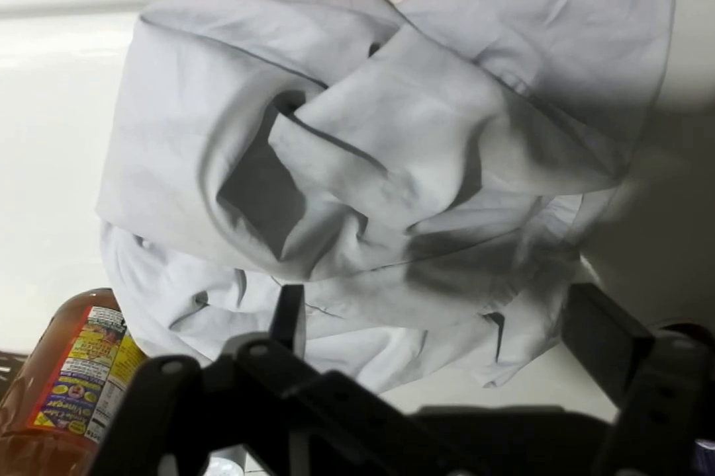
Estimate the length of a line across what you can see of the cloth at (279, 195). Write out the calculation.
True span ≈ 28.1 cm
Opposite edges: (99, 195), (610, 195)
Span in pixels = 610 - 99 = 511 px
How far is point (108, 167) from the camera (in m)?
0.237
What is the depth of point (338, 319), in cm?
29.7
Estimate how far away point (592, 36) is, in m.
0.249
